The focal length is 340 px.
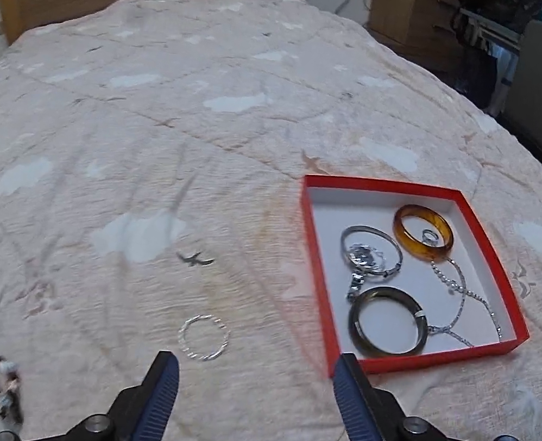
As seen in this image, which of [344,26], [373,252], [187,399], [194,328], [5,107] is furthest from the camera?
[344,26]

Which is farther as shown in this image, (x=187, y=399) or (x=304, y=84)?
(x=304, y=84)

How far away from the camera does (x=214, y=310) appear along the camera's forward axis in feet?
0.88

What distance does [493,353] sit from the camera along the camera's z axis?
239 millimetres

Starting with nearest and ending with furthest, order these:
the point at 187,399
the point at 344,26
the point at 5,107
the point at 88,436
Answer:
the point at 88,436, the point at 187,399, the point at 5,107, the point at 344,26

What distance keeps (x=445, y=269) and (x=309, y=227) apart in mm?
159

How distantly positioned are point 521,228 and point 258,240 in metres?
0.37

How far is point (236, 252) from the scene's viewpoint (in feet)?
1.02

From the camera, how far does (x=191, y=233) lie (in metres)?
0.33

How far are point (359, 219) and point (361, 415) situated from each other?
0.30 m

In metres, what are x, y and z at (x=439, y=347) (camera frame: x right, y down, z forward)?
(0.156, 0.110, 0.261)

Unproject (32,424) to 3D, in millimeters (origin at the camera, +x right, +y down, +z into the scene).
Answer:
(-196, 159, 183)

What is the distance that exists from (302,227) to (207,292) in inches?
4.77

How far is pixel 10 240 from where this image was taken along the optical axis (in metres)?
0.31

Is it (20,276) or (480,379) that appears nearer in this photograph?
(480,379)

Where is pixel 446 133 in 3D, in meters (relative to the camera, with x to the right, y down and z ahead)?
(0.322, -0.171, 0.546)

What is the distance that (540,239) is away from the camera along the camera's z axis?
0.37m

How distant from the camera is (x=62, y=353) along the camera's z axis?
228mm

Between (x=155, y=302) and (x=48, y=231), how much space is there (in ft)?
0.56

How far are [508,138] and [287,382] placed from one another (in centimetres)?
66.2

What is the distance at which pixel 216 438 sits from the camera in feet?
0.65

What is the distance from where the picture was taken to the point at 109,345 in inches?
9.40

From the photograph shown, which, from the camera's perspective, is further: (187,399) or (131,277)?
(131,277)
